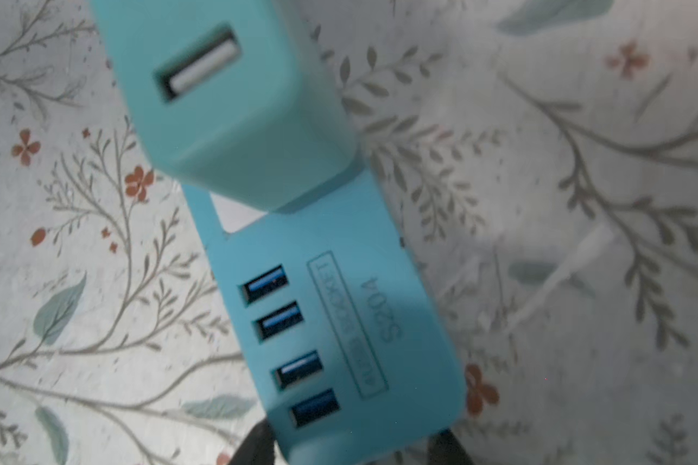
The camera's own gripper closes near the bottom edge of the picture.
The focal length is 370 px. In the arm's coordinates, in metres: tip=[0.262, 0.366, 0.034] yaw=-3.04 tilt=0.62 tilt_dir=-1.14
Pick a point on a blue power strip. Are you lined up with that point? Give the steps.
Blue power strip: at (356, 253)
Going straight down, the gripper lands at: (347, 440)
Error right in the image ~ 0.005 m
Error up in the image ~ 0.045 m
Image right, in the arm's axes = (cos(yaw), sin(yaw)) = (cos(-3.04), sin(-3.04)) = (-0.995, -0.101)
Image up, in the arm's axes = (-sin(yaw), cos(yaw)) = (0.101, -0.995)
Move = error right * image right + error up * image up = 0.005 * (-0.995, -0.101) + 0.045 * (0.101, -0.995) = (0.000, -0.045) m
New position = tip + move = (0.262, 0.366) + (0.000, -0.045) = (0.262, 0.321) m
Distance to move = sqrt(0.000**2 + (-0.045)**2) = 0.045 m
Lined up (within 0.02 m)? 0.045 >= 0.02, so no
